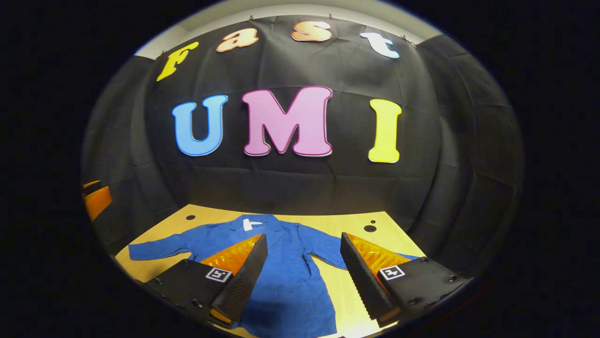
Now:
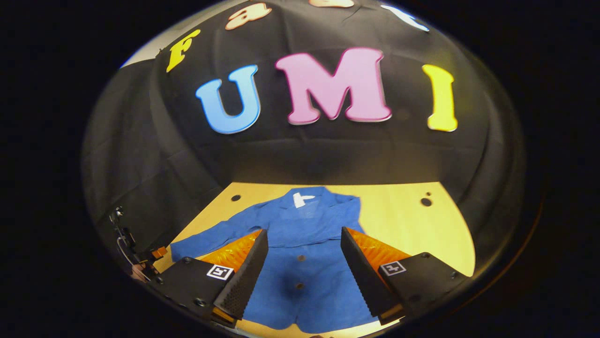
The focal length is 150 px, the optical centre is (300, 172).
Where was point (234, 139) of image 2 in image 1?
[196, 162]
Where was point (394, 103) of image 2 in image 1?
[338, 138]
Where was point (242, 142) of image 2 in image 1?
[202, 165]
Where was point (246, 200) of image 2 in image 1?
[199, 220]
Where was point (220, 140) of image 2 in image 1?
[183, 161]
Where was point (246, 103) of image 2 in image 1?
[211, 130]
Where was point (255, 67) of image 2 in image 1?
[225, 98]
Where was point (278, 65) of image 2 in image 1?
[244, 98]
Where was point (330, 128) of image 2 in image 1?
[279, 160]
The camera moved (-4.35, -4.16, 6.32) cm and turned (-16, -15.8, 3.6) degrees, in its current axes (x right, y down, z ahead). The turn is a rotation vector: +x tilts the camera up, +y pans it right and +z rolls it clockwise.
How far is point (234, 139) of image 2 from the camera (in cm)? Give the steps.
Same point in image 1: (196, 162)
Lens distortion: too large to triangulate
Depth by eye ≈ 64.0 cm
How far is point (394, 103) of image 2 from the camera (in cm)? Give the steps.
Same point in image 1: (338, 138)
Lens distortion: too large to triangulate
Depth by eye ≈ 40.9 cm
